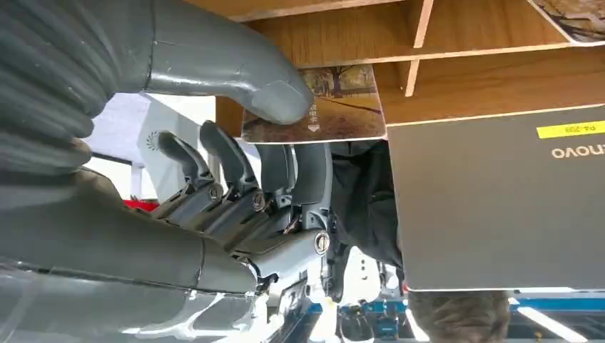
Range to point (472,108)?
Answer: It's about 0.160 m away.
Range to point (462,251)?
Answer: It's about 0.281 m away.
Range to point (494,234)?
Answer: It's about 0.281 m away.
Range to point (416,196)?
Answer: It's about 0.307 m away.
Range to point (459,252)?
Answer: It's about 0.282 m away.
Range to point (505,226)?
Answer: It's about 0.281 m away.
